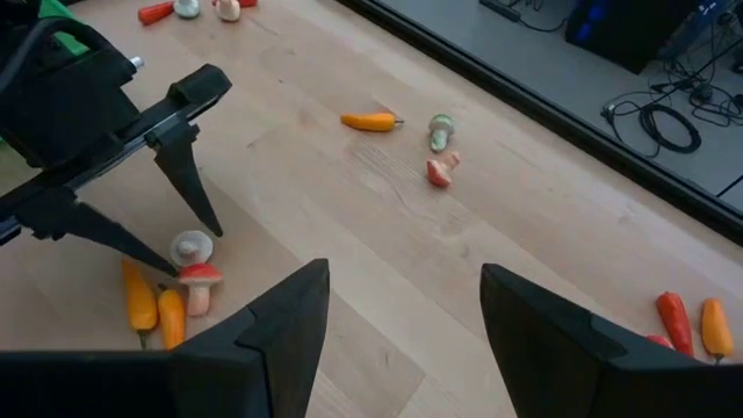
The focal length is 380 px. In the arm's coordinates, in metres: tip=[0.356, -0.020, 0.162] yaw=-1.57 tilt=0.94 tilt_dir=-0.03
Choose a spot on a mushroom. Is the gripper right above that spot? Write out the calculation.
Mushroom: pixel (200, 274)
Going straight down, the gripper lands at: (375, 379)
Offset right in the picture ≈ -0.122 m
Offset up in the picture ≈ 0.059 m
Picture right, in the arm's axes = (cos(yaw), sin(yaw)) = (cos(-1.57), sin(-1.57)) = (0.001, -1.000)
Picture up, in the arm's axes = (-sin(yaw), cos(yaw)) = (1.000, 0.001)
Move = offset right * picture right + offset up * picture up = -0.122 * (0.001, -1.000) + 0.059 * (1.000, 0.001) = (0.059, 0.122) m
New position = tip + move = (0.356, -0.020) + (0.059, 0.122) = (0.415, 0.102) m
Distance to move = sqrt(0.059^2 + 0.122^2) = 0.136 m
Lined up (within 0.02 m)? 0.136 >= 0.02, so no
